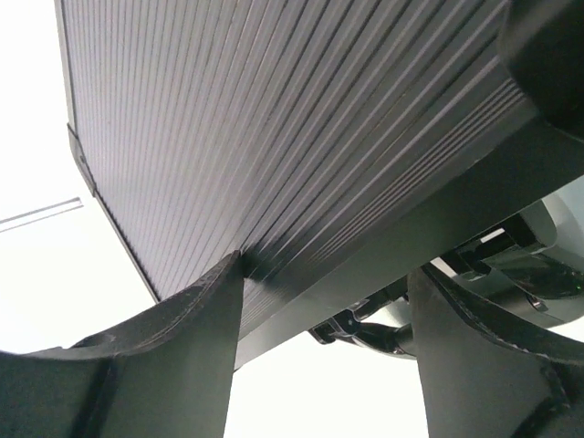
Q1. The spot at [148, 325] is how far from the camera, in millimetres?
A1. 87 mm

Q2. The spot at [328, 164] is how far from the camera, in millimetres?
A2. 97 mm

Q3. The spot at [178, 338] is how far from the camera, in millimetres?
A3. 82 mm

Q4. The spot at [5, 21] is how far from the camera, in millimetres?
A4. 533 mm

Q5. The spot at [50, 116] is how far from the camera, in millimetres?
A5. 707 mm

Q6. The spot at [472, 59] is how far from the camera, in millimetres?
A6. 63 mm

